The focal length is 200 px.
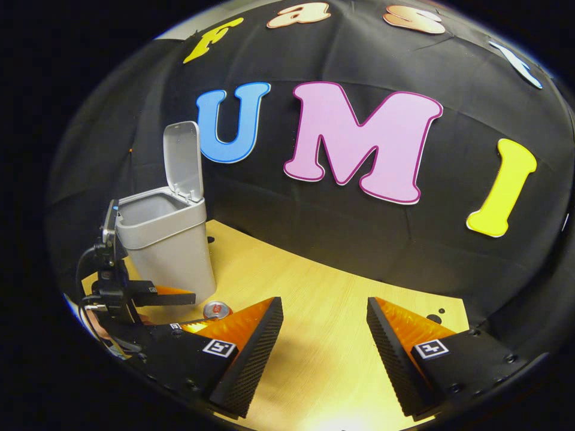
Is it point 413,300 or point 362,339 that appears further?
point 413,300

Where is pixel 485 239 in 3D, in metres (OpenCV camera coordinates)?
(0.506, 0.068, 0.291)

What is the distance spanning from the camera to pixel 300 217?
58.1 centimetres

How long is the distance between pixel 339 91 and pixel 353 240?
45.8cm

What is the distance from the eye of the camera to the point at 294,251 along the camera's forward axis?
67.2 cm

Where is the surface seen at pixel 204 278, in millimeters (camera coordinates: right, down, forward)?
(-219, 177, 434)

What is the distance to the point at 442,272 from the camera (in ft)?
1.313

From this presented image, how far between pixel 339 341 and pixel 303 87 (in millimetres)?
708

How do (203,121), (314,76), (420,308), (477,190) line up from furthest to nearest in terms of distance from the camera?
(203,121)
(420,308)
(314,76)
(477,190)

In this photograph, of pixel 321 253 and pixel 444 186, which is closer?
pixel 444 186

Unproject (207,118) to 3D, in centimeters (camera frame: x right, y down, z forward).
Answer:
(-30.3, -38.4, 55.9)

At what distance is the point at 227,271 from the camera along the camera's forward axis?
22.32 inches

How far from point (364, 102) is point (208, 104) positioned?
1.720ft

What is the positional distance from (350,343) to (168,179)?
0.652 meters

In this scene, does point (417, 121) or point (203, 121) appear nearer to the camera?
point (417, 121)

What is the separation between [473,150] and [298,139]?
433 mm

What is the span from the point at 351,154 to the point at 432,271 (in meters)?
0.446

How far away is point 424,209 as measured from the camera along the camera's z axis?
0.369 m

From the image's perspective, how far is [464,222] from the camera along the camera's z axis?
318 millimetres

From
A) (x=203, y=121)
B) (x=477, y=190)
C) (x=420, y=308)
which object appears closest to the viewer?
(x=477, y=190)

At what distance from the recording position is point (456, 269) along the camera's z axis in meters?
0.371

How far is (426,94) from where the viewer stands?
0.252 metres

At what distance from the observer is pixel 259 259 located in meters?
0.642
